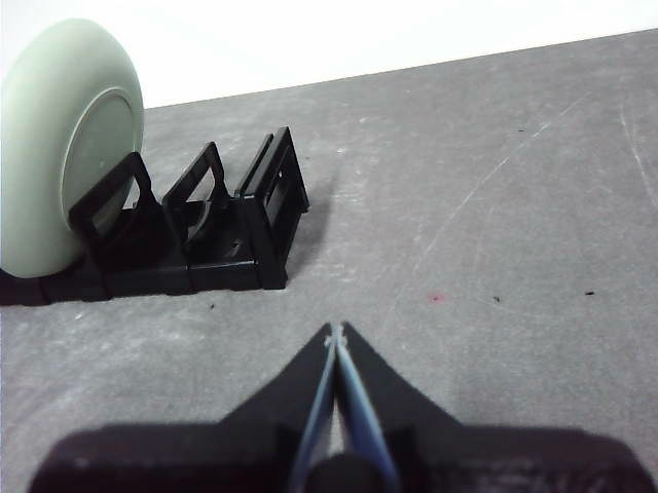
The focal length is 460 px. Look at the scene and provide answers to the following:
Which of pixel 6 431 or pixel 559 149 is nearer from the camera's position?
pixel 6 431

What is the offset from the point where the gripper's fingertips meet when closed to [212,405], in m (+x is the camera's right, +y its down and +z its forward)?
(-0.070, 0.064, 0.128)

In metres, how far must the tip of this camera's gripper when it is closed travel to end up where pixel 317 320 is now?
0.170

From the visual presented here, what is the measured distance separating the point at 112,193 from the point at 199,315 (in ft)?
0.427

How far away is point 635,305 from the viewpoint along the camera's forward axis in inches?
10.29

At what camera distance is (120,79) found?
0.342 metres

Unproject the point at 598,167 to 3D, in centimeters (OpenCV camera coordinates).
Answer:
(21.5, -6.4, 38.3)

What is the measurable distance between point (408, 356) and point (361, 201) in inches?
7.26

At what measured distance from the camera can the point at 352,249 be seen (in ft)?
1.178

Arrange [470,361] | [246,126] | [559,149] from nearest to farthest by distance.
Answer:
[470,361]
[559,149]
[246,126]

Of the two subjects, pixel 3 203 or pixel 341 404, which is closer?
pixel 341 404

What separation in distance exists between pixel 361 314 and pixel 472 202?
0.482 feet

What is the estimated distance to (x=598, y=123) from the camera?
44.4 cm

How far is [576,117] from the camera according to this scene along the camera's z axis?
464 mm

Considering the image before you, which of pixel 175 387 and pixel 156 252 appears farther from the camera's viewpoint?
pixel 156 252

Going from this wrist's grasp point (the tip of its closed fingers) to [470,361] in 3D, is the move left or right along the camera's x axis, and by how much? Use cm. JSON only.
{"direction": "right", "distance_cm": 7.3}

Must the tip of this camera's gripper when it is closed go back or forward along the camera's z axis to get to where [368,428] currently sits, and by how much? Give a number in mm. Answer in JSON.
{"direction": "back", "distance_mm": 51}

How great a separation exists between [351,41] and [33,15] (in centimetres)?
51.2

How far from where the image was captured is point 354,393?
9.5 centimetres

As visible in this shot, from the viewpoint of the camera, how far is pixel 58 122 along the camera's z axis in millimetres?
287

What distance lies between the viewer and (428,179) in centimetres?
42.4

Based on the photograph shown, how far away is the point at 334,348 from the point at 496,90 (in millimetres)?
539

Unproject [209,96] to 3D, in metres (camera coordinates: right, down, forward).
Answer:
(-0.218, -0.254, 0.792)

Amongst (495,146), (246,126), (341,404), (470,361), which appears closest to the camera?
(341,404)

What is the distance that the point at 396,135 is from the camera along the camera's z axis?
0.517m

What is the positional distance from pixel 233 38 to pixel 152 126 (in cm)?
18.8

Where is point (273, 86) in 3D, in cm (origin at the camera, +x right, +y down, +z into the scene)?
(-10.5, -26.3, 76.9)
